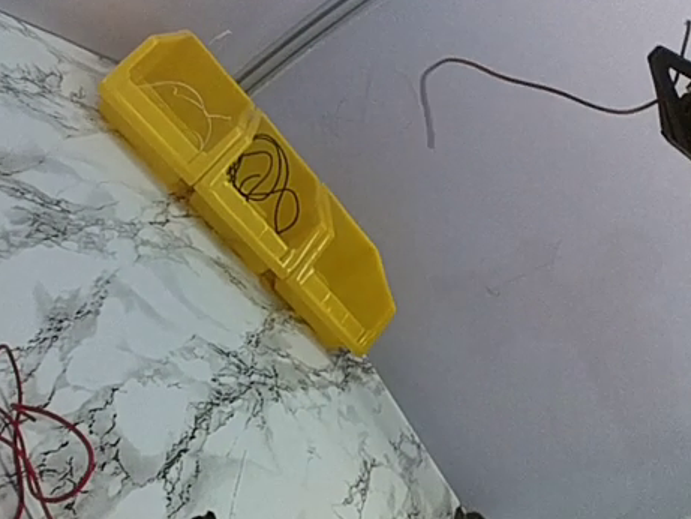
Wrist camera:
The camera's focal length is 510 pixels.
what's the real distance point (176, 317) to point (29, 272)
Use centimetres. Leave out the unit.
Answer: 11.6
What is the depth value of point (627, 446) (centimetres)? Leave out the unit.
Answer: 58.2
I want to know how far point (138, 72) is from the camera. Use centimetres. Leave out the unit.
Answer: 41.2
So is point (176, 317) further from the camera than 42 cm, would you say?
Answer: Nope.
Has point (272, 366) got more than 90 cm of space between it and the camera?
Answer: Nope.
Depth of point (29, 272) from the viewer (centimetres)? Leave out the unit.
Answer: 23.3
